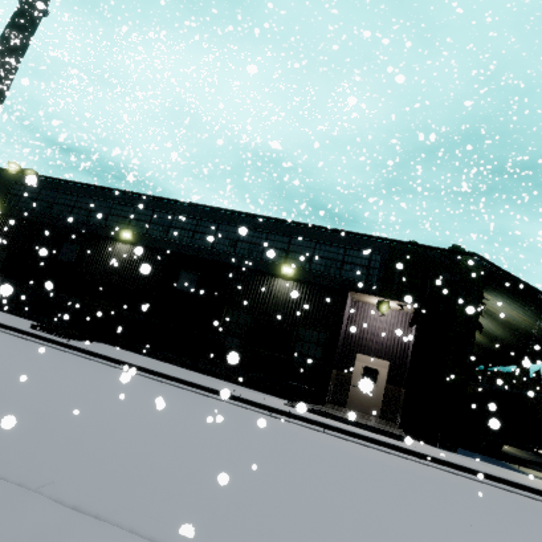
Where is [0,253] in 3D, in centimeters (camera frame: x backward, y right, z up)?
(-2443, -1545, 110)

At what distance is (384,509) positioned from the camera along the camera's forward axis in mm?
8031

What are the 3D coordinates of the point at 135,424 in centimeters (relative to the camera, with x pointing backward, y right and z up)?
(-899, -272, -305)

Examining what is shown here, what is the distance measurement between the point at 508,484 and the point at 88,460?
1300cm

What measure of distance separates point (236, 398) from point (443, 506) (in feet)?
26.0

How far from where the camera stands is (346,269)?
19656 mm

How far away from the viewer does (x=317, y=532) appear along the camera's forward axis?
6.10m

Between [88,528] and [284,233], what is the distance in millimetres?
17293

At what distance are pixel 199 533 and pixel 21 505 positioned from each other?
1.95 metres

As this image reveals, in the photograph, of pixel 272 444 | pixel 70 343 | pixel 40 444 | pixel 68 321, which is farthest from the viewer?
pixel 68 321

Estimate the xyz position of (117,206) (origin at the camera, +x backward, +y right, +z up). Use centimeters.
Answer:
(-2338, -853, 370)

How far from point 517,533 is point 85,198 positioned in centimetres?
2353

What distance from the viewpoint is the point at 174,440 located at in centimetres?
863

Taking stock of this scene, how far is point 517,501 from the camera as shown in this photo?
12.3 m

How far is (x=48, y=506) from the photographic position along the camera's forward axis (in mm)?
4110

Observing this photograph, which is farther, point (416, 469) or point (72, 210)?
point (72, 210)

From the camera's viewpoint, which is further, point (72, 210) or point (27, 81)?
point (72, 210)

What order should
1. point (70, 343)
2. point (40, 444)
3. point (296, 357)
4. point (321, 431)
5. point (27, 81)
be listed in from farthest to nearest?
point (296, 357) → point (70, 343) → point (321, 431) → point (27, 81) → point (40, 444)

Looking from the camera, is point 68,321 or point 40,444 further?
point 68,321

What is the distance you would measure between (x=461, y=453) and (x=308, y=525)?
1341 centimetres

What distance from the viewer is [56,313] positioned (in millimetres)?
22484

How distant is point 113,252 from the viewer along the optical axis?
2256cm

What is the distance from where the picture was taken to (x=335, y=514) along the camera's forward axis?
275 inches
